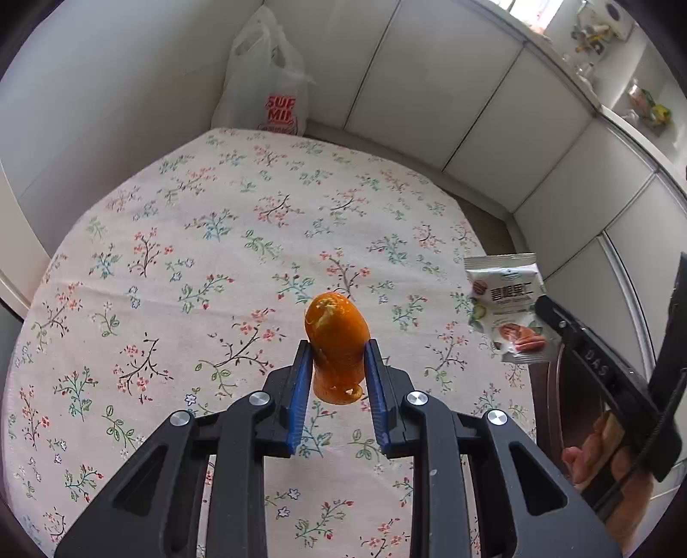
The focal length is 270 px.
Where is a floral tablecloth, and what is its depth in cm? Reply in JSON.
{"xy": [215, 266], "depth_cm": 23.1}
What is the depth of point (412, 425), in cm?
6.7
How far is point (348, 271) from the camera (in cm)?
27.5
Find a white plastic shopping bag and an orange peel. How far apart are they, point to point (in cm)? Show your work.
White plastic shopping bag: at (269, 86), depth ≈ 54.7 cm
Orange peel: at (336, 344), depth ≈ 10.8 cm
Gap in the image plane ≈ 58.6 cm
Depth gap = 54.7 - 10.8 = 43.9 cm
Distance = sqrt(gap in the image plane^2 + depth gap^2) = sqrt(58.6^2 + 43.9^2) = 73.2 cm
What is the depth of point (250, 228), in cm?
26.7
